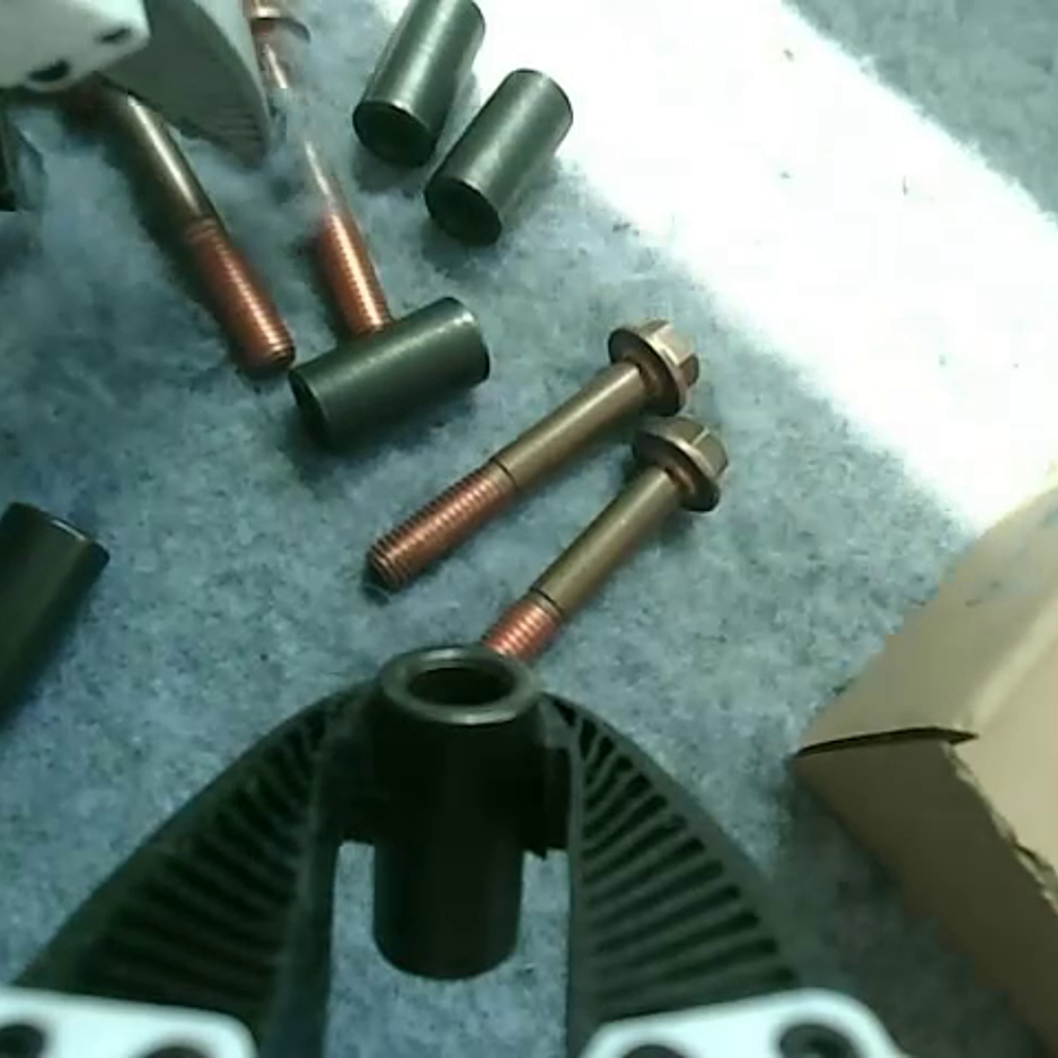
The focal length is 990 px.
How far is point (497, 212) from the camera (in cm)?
19.5
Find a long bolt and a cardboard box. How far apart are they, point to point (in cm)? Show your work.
Long bolt: pixel (653, 369), depth ≈ 19.1 cm
Cardboard box: pixel (1001, 754), depth ≈ 19.4 cm
Offset across the image ≈ 10.1 cm
Depth offset = 19.4 - 19.1 = 0.3 cm
Distance = √(offset across the image² + depth offset²) = √(10.1² + 0.3²) = 10.1 cm
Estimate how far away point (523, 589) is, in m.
0.187
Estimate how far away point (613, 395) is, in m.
0.191
